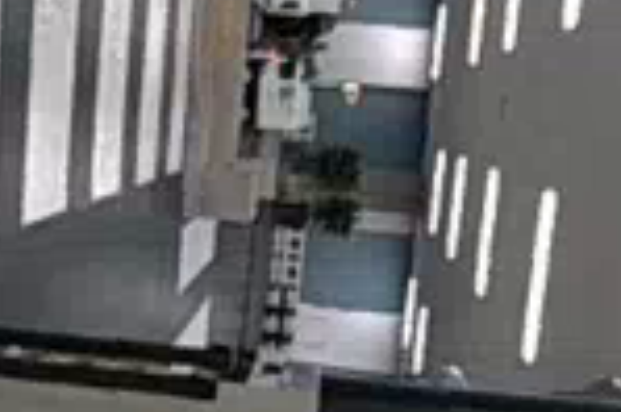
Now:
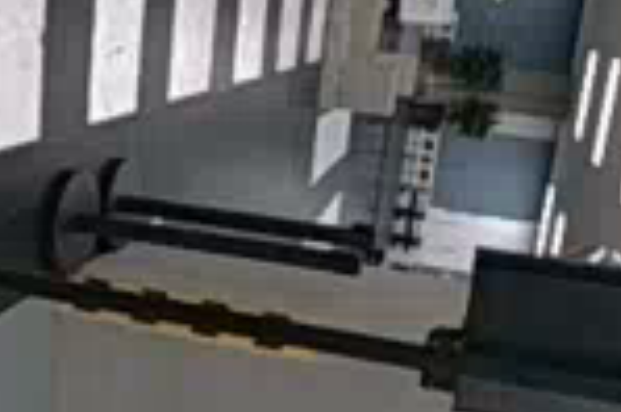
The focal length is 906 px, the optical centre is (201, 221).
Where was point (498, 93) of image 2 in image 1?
[357, 192]
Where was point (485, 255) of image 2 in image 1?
[328, 383]
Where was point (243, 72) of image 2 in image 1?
[101, 189]
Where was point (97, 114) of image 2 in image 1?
out of view
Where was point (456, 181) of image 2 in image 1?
[323, 277]
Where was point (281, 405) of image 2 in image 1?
out of view
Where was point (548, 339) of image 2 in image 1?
out of view
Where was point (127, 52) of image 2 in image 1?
out of view
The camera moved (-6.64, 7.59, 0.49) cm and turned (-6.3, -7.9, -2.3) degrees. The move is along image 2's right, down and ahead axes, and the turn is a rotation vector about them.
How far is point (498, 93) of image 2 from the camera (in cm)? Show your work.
In image 1: (357, 192)
Lens distortion: small
Corrected for the turn = (357, 192) rotated by (6.3, 7.9, 2.3) degrees = (495, 98)
Disparity in y = 98 - 93 = 5 px, too small to triangulate
Estimated depth ≈ 1242.5 cm
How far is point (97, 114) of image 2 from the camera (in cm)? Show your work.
In image 1: out of view, so can't triangulate
Estimated depth ≈ 282.9 cm
